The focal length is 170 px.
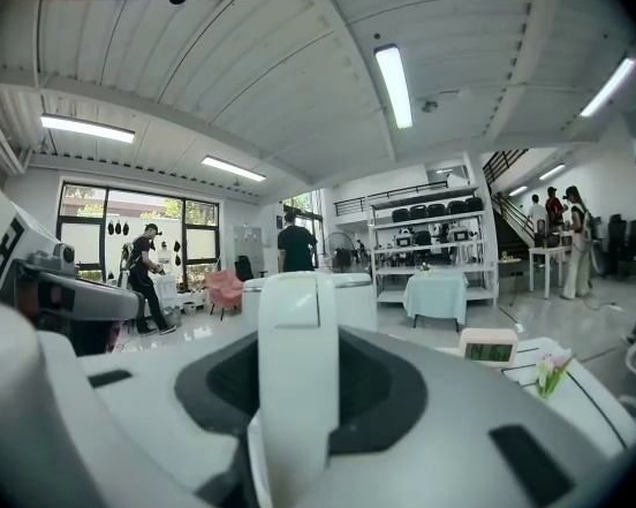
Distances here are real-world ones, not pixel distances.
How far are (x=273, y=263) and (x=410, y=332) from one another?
4021 millimetres

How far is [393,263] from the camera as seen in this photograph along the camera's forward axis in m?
3.779

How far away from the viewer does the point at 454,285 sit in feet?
5.320

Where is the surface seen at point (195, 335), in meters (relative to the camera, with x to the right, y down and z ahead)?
(-1.819, 1.268, 2.152)

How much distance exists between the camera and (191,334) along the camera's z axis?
215.4 cm

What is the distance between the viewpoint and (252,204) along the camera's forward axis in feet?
15.071

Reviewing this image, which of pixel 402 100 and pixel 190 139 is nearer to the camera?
pixel 402 100

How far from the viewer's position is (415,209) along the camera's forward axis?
257.7 centimetres

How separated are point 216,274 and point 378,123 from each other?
4.033 metres

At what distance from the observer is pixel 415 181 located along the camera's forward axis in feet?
22.489

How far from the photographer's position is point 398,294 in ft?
10.118

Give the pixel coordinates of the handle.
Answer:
(298, 374)

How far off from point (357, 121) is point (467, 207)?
206.4 cm

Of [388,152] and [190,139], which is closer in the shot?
[190,139]

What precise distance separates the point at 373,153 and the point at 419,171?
5.466 m

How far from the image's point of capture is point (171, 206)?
9.888 ft

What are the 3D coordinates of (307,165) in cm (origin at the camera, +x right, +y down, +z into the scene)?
(-20.8, -178.5, 322.9)

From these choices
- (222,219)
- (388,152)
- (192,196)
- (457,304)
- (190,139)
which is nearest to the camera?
(457,304)
